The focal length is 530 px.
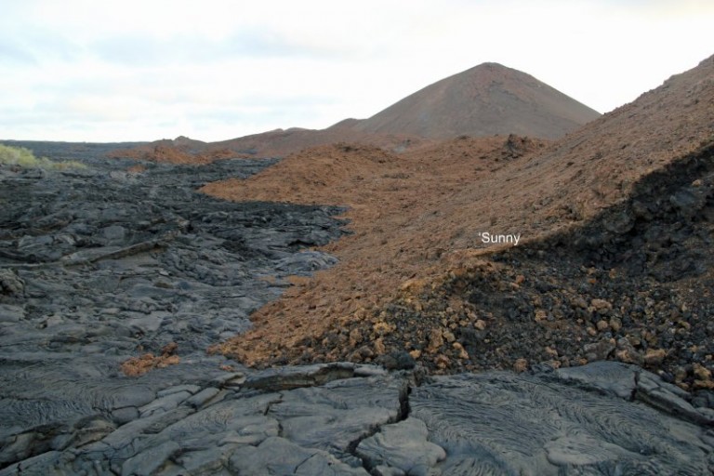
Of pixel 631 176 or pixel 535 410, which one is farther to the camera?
pixel 631 176

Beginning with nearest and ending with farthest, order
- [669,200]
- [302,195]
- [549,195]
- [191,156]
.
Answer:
[669,200]
[549,195]
[302,195]
[191,156]

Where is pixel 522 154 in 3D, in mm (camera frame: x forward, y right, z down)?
(18062, 5650, -2833)

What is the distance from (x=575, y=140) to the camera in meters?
10.4

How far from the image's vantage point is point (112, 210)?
33.1 feet

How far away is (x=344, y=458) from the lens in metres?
2.78

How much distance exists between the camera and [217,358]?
4336 millimetres

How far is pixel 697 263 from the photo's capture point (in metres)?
4.06

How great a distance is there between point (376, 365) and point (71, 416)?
2.00 m

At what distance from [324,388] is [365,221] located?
801 centimetres

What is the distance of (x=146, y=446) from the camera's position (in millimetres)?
2996

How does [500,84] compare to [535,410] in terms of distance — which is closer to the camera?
[535,410]

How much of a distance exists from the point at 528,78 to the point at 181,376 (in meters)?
56.7

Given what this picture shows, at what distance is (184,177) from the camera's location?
19.0 meters

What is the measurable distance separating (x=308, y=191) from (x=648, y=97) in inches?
339

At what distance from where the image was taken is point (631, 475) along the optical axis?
8.39 ft

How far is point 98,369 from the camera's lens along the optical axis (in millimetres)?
4066

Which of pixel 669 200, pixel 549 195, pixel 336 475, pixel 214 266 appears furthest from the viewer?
pixel 214 266

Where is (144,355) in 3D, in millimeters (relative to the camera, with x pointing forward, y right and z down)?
(4309, -1725, 955)

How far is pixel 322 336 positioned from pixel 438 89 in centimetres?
5278

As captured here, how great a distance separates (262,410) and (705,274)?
3.33 meters

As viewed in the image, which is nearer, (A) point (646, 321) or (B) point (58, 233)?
(A) point (646, 321)

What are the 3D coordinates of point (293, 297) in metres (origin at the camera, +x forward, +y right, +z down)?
(6.32, -0.76, 0.70)
